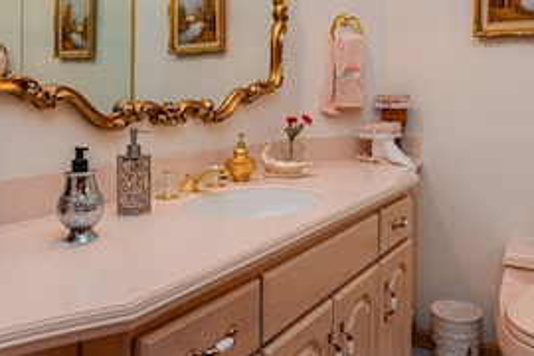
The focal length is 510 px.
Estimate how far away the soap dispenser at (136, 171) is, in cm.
122.9
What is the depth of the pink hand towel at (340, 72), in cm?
217.2
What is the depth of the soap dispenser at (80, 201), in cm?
99.7
